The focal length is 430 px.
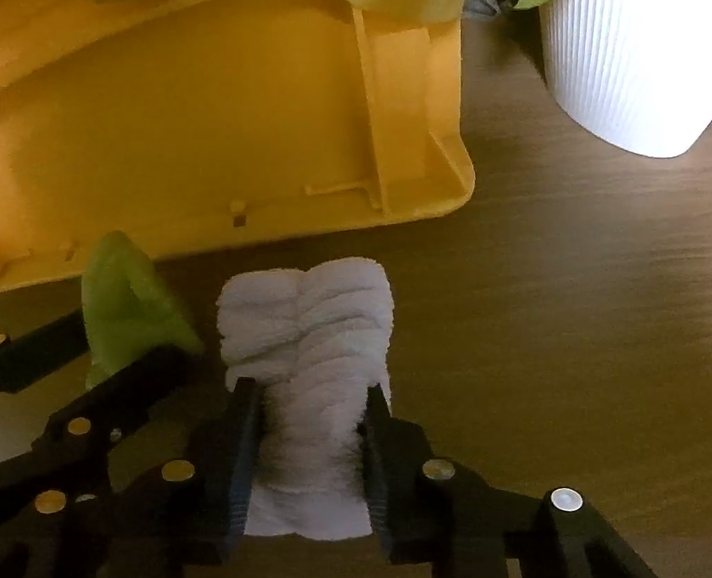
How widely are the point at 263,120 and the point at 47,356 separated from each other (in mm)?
118

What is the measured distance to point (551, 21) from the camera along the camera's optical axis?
0.568ft

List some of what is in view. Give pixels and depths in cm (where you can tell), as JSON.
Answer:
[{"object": "white ribbed planter", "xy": [648, 3]}, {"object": "pale lilac fluffy cloth", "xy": [306, 339], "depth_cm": 11.7}, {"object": "round wooden table", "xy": [613, 324], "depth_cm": 14.9}]

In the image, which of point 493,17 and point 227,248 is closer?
point 227,248

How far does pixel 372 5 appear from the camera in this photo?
9.1cm

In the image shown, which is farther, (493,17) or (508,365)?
(493,17)

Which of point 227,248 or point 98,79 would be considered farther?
point 227,248

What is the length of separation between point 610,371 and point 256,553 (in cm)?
14.2

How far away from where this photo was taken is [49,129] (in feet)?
0.388

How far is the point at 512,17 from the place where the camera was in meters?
0.268

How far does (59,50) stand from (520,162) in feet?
0.644

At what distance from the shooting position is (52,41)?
0.085m

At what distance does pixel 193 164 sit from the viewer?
5.88 inches

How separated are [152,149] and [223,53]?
0.050 metres

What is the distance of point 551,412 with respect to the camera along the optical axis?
13.7cm

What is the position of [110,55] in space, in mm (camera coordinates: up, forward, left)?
(70, 99, 72)

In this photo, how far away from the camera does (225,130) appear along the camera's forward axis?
0.138 meters

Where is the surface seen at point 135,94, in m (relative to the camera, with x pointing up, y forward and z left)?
(0.063, 0.115, 0.069)
